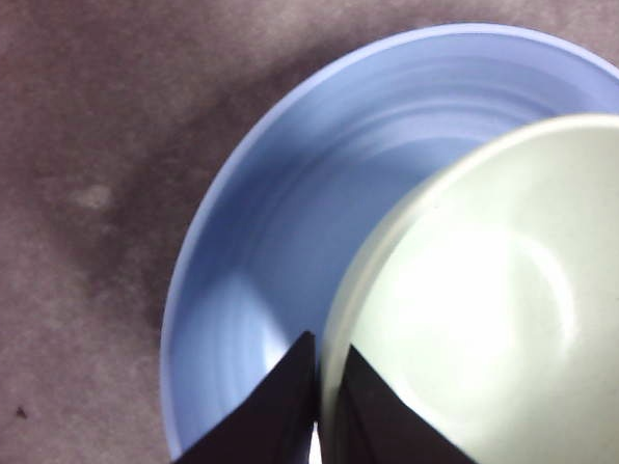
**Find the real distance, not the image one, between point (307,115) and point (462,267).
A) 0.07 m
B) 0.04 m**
A

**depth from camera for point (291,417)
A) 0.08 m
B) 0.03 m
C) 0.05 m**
A

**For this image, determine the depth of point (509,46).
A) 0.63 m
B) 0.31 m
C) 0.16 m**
C

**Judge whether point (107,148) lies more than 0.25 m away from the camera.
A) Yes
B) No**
B

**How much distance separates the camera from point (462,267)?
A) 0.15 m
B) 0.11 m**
A

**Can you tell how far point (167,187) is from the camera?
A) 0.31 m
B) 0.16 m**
B

